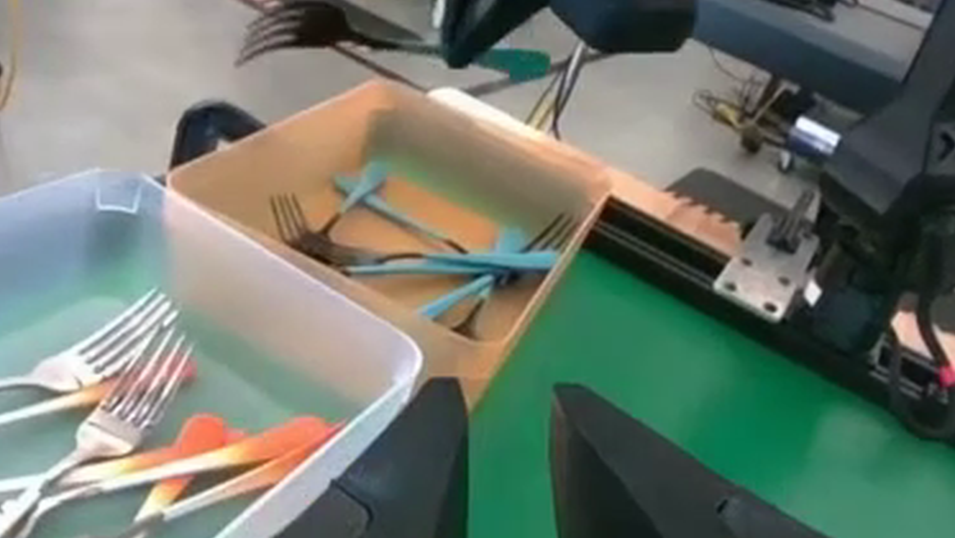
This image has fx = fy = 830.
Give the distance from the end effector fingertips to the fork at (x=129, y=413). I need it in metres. 0.285
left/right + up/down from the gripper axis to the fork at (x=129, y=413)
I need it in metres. 0.142 to the left / 0.122 down
